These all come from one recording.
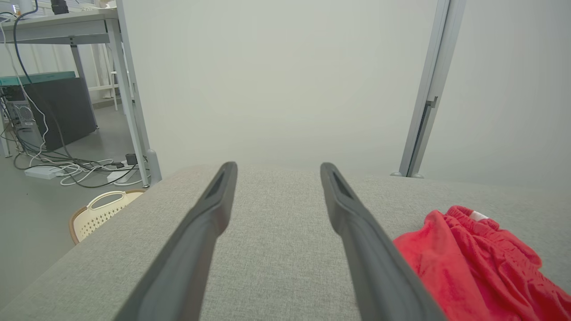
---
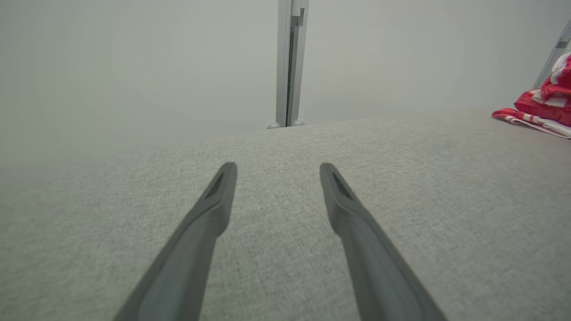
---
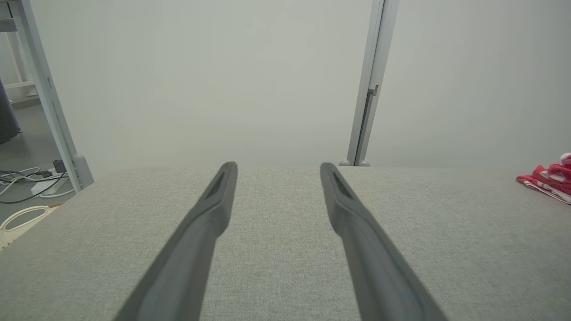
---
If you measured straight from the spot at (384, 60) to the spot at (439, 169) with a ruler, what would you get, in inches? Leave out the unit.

14.1

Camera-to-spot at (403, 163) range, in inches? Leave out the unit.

31.2

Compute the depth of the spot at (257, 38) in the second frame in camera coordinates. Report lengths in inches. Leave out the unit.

18.4

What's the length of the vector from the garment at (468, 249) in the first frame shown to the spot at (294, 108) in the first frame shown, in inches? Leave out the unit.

23.8

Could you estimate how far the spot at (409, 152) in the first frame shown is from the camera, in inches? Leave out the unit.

29.0

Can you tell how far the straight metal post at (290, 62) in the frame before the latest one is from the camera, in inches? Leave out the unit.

21.0

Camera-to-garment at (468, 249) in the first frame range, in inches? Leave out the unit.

8.8

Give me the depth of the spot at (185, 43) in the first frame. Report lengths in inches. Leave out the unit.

28.5

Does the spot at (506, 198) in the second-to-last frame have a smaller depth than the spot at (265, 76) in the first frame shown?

Yes

